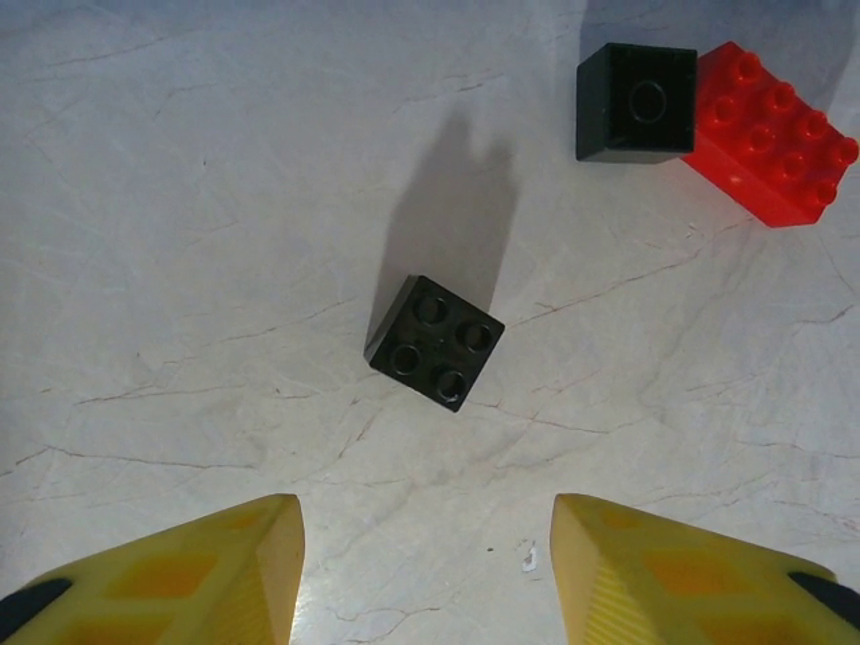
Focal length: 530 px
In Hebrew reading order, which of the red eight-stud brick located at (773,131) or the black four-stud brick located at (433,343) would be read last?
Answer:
the black four-stud brick
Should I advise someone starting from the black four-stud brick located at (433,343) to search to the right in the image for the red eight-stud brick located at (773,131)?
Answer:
yes
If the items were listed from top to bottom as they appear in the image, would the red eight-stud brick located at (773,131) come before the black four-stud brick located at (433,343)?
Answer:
yes
